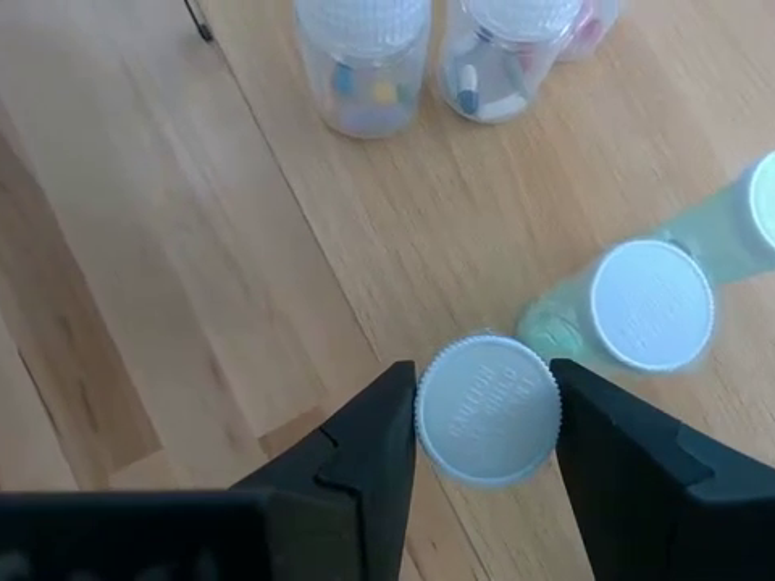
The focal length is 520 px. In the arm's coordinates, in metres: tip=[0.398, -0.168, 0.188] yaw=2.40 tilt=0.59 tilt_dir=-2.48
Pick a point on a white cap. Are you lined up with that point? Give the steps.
White cap: at (486, 392)
Spot straight below the gripper: (492, 379)
Gap right in the picture ≈ -0.004 m
Gap up in the picture ≈ -0.003 m
Picture right, in the arm's axes = (cos(yaw), sin(yaw)) = (cos(2.40), sin(2.40)) = (-0.737, 0.675)
Picture up, in the arm's axes = (-sin(yaw), cos(yaw)) = (-0.675, -0.737)
Move = gap right × picture right + gap up × picture up = -0.004 × (-0.737, 0.675) + (-0.003) × (-0.675, -0.737) = (0.005, 0.000) m
New position = tip + move = (0.398, -0.168) + (0.005, 0.000) = (0.403, -0.168) m
Distance to move = √(0.005² + 0.000²) = 0.005 m
Lined up (within 0.02 m)? 0.005 < 0.02, so yes
